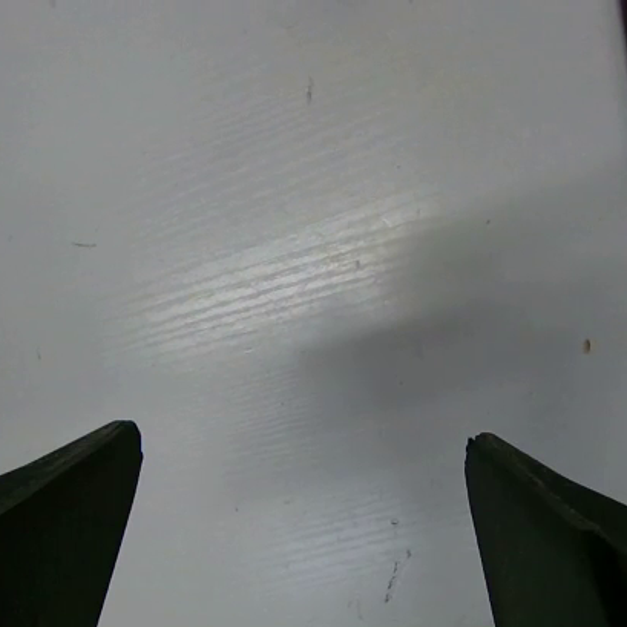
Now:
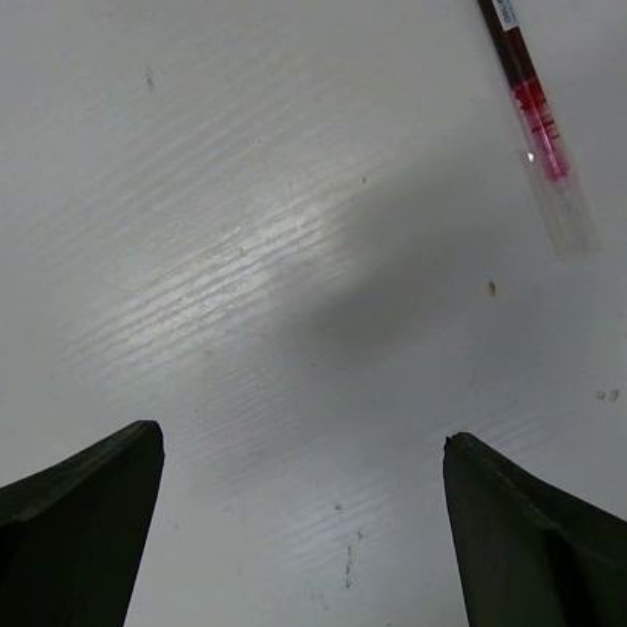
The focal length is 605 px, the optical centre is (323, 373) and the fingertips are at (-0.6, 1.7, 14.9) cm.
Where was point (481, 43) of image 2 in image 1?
out of view
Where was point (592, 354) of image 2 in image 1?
out of view
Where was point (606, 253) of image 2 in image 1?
out of view
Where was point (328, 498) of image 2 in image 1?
[388, 512]
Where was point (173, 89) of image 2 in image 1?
[329, 105]
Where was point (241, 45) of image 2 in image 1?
[401, 77]
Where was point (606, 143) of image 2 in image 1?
out of view
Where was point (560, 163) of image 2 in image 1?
out of view
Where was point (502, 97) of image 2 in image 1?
out of view
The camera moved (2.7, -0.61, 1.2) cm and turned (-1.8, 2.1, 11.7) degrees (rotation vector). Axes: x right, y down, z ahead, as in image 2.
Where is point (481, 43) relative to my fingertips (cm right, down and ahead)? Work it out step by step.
In image 1: out of view, so can't triangulate
Estimated depth ≈ 21.0 cm
Right of the camera ≈ 5.6 cm
Down from the camera ≈ -11.6 cm
Offset = (right, down, depth) − fingertips = (5.6, -11.6, 21.0) − (-0.6, 1.7, 14.9) = (6.2, -13.3, 6.1) cm
Would the fingertips close on that exact spot? no
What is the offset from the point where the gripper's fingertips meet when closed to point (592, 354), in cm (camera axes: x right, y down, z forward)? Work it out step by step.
In image 1: out of view, so can't triangulate
Estimated depth ≈ 23.3 cm
Right of the camera = (x − centre x) × depth ÷ focal length = (592 − 323) × 23.3 ÷ 605 = 10.4 cm
Down from the camera = (y − centre y) × depth ÷ focal length = (354 − 373) × 23.3 ÷ 605 = -0.7 cm
Offset = (right, down, depth) − fingertips = (10.4, -0.7, 23.3) − (-0.6, 1.7, 14.9) = (11.0, -2.4, 8.4) cm
Would the fingertips close on that exact spot? no
